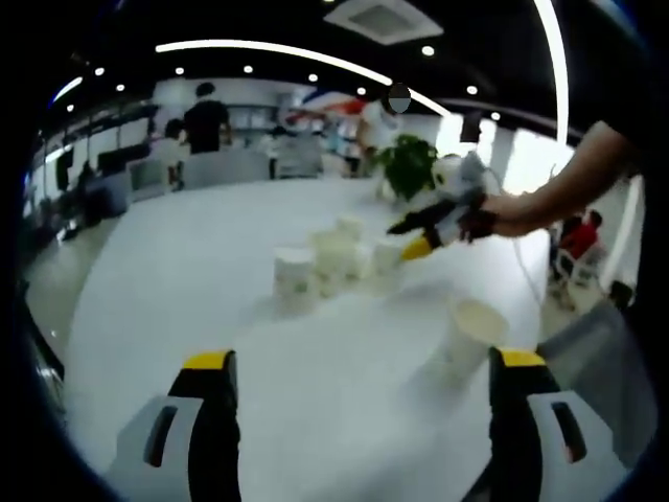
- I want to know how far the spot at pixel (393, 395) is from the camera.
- 206 millimetres.
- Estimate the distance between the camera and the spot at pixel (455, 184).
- 294 millimetres.
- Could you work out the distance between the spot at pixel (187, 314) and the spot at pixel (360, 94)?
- 6053 millimetres.
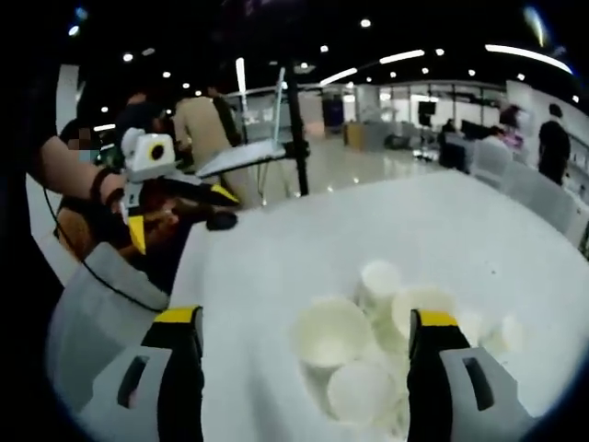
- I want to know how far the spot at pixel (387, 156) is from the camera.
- 4154 millimetres.
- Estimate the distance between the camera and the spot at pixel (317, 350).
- 143 millimetres.
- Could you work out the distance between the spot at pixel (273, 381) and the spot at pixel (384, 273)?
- 183 millimetres.
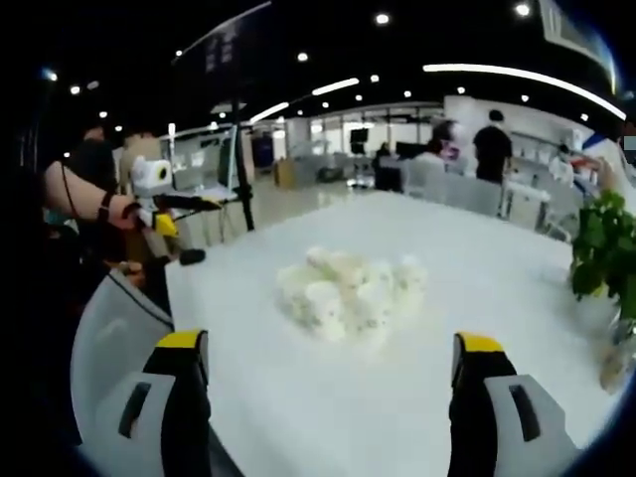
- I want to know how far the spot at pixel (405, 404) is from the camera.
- 197 millimetres.
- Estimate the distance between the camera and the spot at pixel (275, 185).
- 5092 millimetres.
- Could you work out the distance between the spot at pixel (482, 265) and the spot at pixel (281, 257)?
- 563 millimetres.
